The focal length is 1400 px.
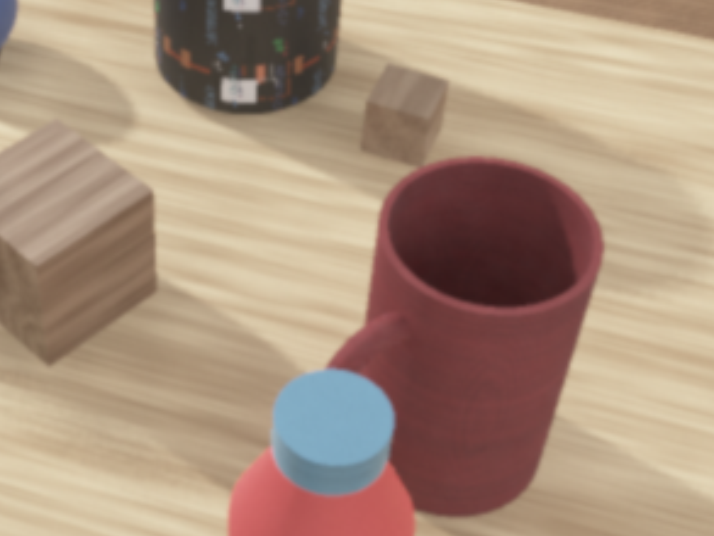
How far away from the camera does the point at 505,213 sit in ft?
1.62

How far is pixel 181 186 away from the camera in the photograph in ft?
2.03

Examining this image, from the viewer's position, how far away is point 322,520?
0.36m

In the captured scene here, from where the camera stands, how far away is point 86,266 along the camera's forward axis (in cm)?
52.5

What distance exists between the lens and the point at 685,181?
0.65 meters

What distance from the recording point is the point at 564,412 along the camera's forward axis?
1.804 ft
